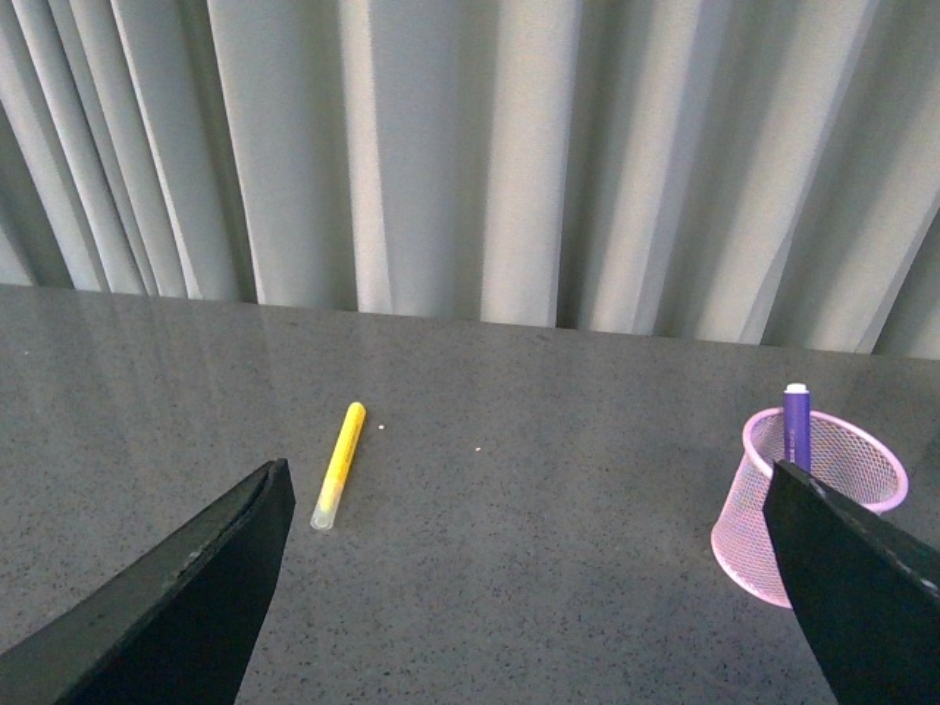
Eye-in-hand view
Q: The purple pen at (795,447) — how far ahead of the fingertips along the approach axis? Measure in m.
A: 0.212 m
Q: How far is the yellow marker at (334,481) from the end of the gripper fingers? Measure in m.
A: 0.354 m
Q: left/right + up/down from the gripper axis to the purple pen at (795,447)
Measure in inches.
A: 7.7 in to the right, then 6.3 in down
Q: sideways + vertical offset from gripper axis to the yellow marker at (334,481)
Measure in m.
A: 0.109 m to the left, then 0.223 m down
